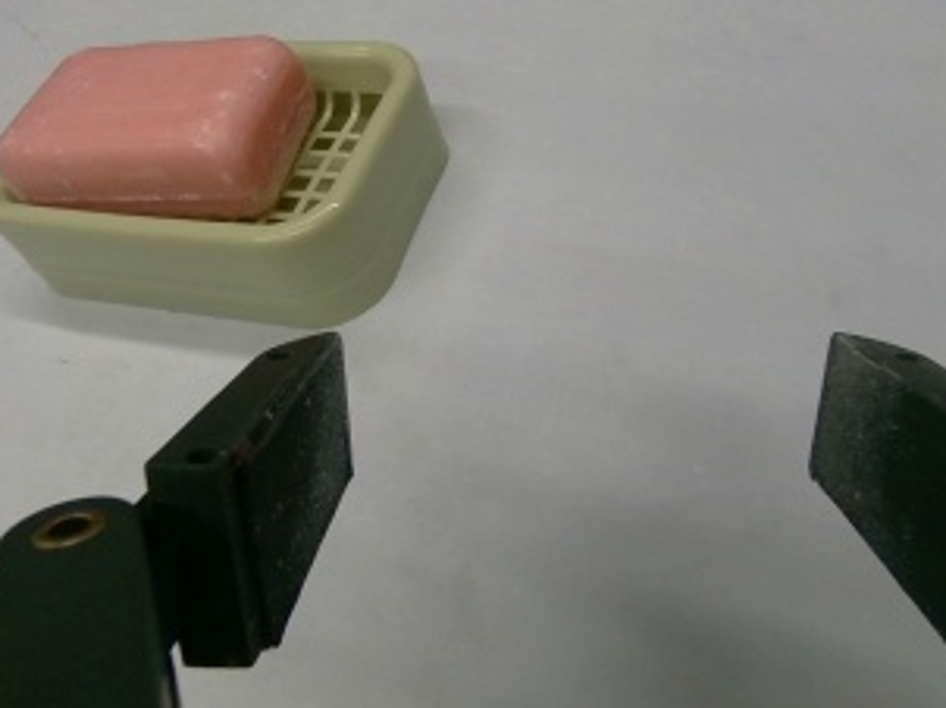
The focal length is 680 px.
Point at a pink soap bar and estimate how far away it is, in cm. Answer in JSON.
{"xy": [158, 126], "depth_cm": 17.6}
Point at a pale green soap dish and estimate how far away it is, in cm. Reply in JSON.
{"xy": [299, 267], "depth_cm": 17.0}
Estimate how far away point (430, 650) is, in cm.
13.6
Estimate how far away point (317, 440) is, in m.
0.087
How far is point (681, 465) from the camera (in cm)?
15.0
